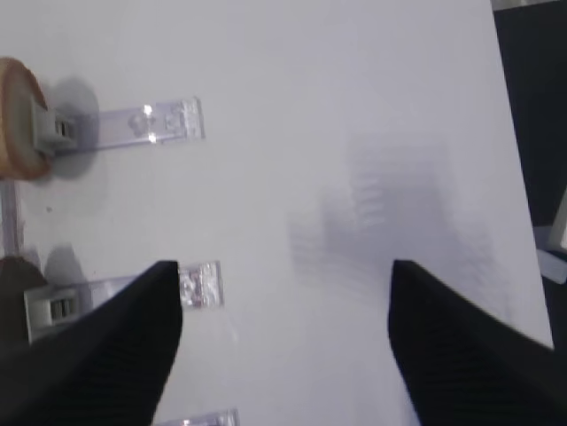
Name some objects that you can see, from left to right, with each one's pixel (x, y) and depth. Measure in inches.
- round wooden object: [19, 158], 12.3 in
- clear plastic strip: [178, 120], 14.9 in
- clear plastic strip: [200, 284], 14.5 in

